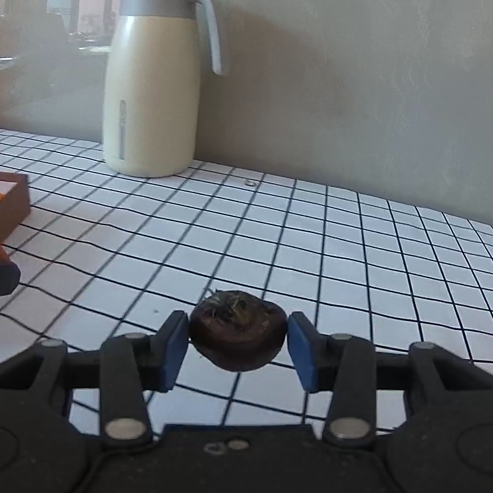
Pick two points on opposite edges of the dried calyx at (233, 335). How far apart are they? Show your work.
True size ≈ 2.9 cm
Edge pixels: (221, 368), (250, 294)
Size in pixels = √((250 - 221)² + (368 - 294)²) = 79 px
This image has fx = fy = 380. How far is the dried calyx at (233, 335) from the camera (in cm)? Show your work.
Depth = focal length × true size / size in pixels = 380 × 2.9 / 79 = 13.9 cm
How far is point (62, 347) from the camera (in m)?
0.084
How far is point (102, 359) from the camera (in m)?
0.081
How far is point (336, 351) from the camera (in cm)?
9.7
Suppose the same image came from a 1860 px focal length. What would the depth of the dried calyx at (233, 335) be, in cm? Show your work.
Depth = focal length × true size / size in pixels = 1860 × 2.9 / 79 = 68.3 cm
